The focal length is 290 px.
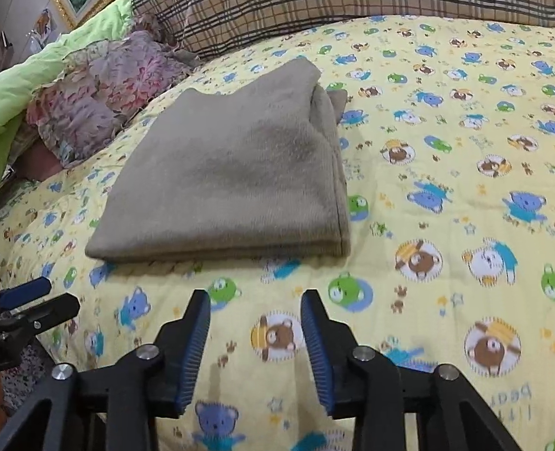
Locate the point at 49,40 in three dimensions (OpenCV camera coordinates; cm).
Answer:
(-136.7, -114.8, 110.9)

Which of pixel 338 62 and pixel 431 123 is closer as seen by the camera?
pixel 431 123

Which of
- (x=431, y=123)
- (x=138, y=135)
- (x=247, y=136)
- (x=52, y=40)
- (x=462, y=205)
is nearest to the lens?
(x=462, y=205)

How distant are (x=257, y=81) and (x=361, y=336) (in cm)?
33.9

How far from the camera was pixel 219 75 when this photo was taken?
0.540 meters

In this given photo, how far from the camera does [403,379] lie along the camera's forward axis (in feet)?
0.239

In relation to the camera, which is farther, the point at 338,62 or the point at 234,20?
the point at 234,20

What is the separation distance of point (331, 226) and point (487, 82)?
31.8cm

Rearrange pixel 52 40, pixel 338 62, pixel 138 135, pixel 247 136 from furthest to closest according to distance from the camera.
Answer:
pixel 52 40 → pixel 138 135 → pixel 338 62 → pixel 247 136

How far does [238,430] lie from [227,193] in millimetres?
156

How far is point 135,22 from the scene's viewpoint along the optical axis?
598 millimetres

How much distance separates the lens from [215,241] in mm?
193

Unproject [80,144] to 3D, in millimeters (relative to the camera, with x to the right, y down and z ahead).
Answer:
(-449, -188, 546)

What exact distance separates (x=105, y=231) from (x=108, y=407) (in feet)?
0.734

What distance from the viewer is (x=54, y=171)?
53.8 centimetres

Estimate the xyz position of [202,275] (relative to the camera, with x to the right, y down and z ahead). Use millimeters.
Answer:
(-54, 36, 206)

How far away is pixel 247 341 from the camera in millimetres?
159

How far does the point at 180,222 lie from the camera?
0.672ft

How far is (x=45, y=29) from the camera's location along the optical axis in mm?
1044

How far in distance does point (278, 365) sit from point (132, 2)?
3.016 ft

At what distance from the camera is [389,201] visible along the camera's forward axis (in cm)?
21.0

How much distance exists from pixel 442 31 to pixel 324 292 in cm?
48.2
